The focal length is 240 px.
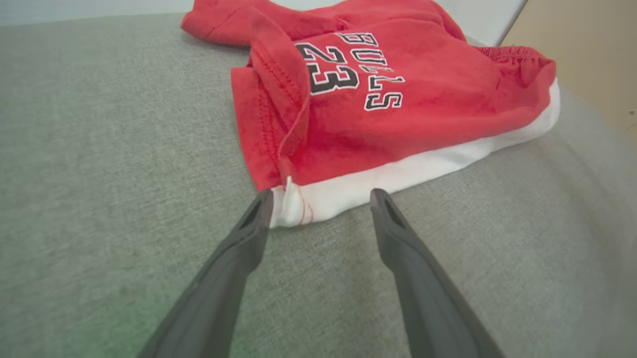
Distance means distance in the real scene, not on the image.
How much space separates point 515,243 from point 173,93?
0.228m

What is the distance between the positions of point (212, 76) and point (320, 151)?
10.0 centimetres

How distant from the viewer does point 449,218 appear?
139mm

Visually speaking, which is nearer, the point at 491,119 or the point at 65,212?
the point at 65,212

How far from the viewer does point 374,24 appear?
17.0cm

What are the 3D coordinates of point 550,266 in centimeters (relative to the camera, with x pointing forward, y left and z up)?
(14.0, -14.3, -4.7)

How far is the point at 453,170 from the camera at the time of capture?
0.164m

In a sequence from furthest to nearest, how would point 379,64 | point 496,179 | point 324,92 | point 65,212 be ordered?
point 496,179, point 379,64, point 324,92, point 65,212

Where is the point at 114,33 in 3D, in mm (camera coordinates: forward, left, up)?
(180, 163, 126)

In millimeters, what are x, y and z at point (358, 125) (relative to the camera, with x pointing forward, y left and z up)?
(129, -22, 35)

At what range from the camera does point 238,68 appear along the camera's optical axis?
133mm

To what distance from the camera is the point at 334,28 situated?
173mm

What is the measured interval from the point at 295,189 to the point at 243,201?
0.082 ft

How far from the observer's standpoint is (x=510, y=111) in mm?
174

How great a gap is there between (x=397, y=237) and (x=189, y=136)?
0.114 m

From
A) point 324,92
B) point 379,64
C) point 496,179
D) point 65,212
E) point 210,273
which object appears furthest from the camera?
point 496,179

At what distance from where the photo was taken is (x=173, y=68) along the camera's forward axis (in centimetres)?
16.1

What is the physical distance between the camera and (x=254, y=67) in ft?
0.431

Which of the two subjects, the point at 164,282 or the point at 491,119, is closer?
the point at 164,282

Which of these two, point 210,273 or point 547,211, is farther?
point 547,211

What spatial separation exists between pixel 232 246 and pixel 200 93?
0.384 ft

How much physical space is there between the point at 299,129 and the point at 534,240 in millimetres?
163

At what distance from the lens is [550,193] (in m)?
0.184
